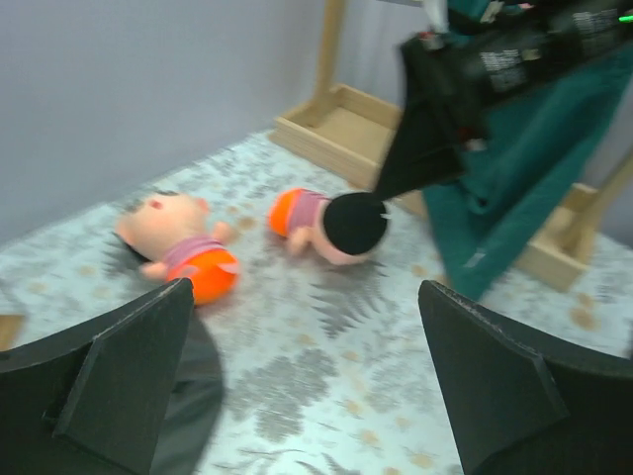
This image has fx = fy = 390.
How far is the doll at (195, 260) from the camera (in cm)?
48.4
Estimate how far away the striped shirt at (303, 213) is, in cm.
57.1
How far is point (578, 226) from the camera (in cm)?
61.9
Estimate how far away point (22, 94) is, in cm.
46.2
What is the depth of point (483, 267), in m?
0.49
